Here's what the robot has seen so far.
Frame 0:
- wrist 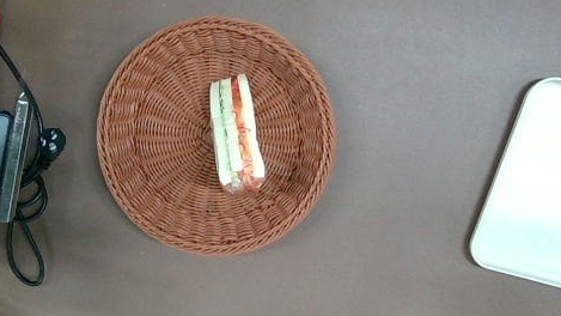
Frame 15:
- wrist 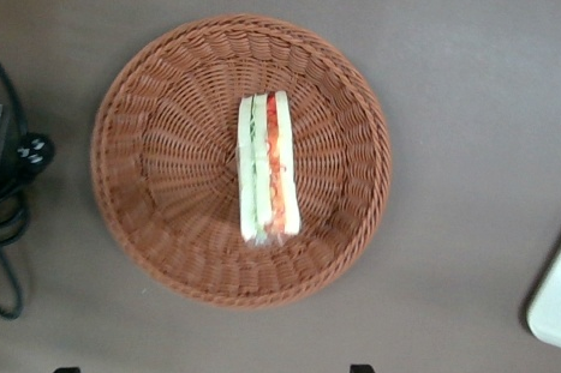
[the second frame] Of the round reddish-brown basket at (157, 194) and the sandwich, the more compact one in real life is the sandwich.
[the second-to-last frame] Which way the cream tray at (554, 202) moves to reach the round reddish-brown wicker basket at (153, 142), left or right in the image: left.
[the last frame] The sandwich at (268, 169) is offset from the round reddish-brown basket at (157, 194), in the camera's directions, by 121 millimeters to the right, 23 millimeters up and 91 millimeters back.
